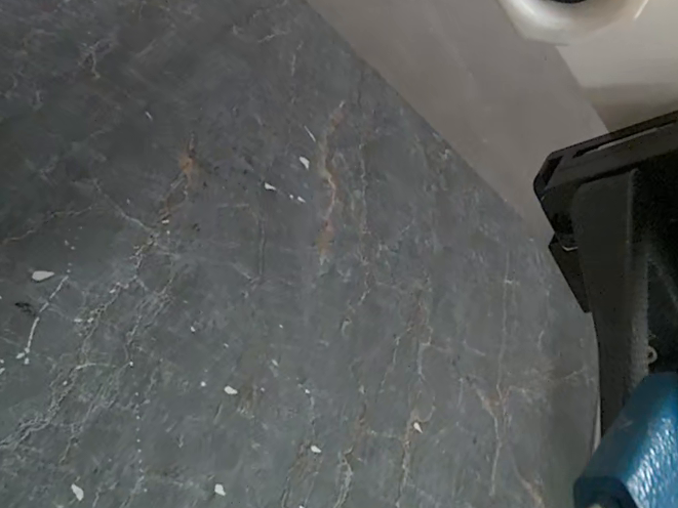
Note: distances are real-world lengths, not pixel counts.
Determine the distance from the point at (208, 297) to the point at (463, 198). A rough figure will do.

12 inches

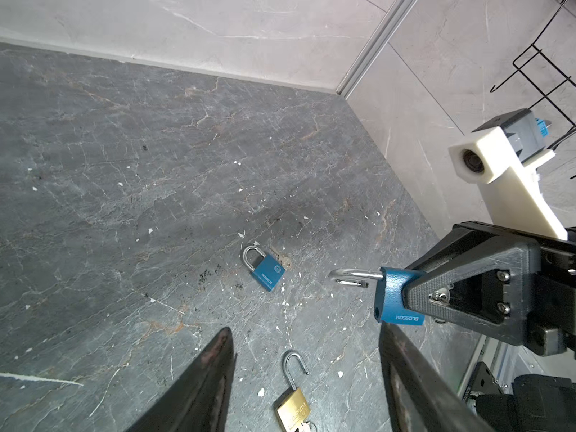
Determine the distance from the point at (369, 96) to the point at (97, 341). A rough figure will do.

32 inches

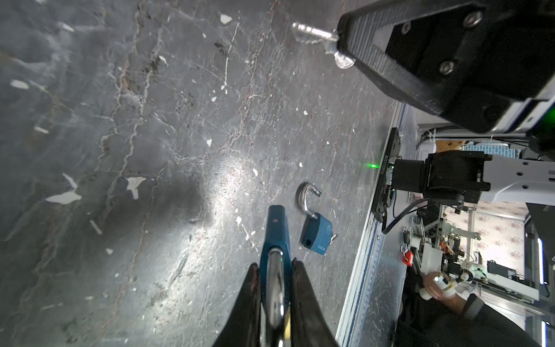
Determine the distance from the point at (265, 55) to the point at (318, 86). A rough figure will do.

3 inches

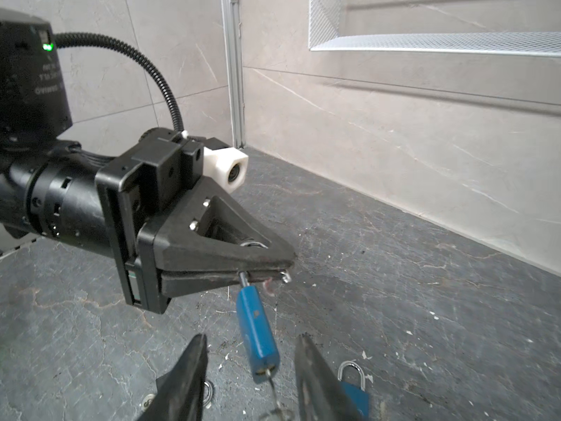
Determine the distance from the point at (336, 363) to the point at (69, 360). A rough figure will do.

14 inches

